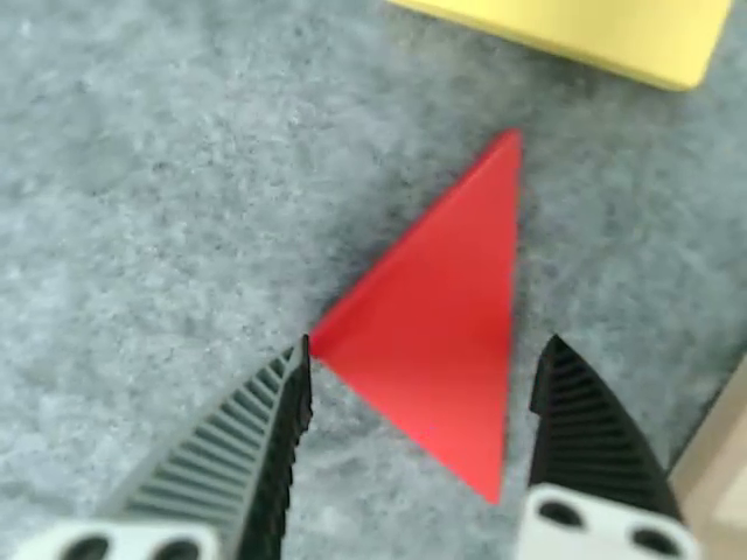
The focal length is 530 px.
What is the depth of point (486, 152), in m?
0.124
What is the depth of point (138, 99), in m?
0.124
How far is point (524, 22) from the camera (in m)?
0.112
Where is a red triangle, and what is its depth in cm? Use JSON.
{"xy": [418, 337], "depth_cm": 13.2}
